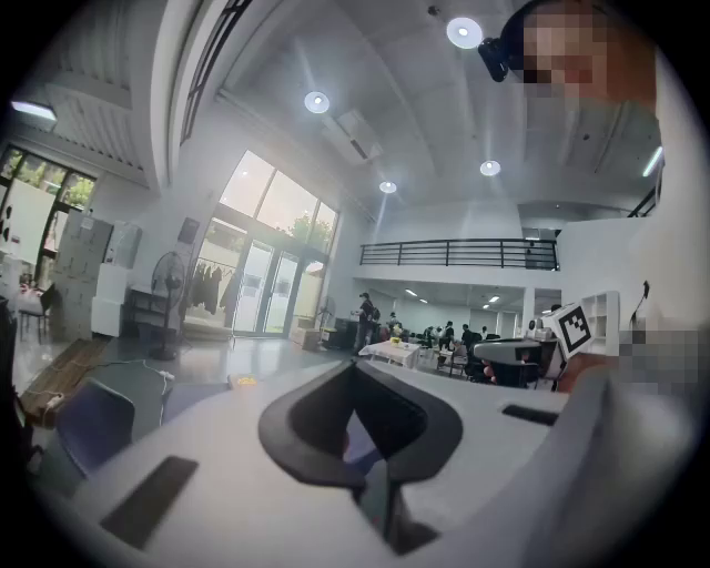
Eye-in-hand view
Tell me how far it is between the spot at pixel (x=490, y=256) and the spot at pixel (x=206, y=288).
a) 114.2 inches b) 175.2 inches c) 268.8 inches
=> c) 268.8 inches
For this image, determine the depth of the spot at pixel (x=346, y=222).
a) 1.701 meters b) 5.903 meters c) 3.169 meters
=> b) 5.903 meters
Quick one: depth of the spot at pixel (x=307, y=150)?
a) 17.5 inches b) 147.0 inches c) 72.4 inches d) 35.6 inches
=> b) 147.0 inches
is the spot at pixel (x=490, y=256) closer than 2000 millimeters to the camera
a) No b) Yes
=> a) No
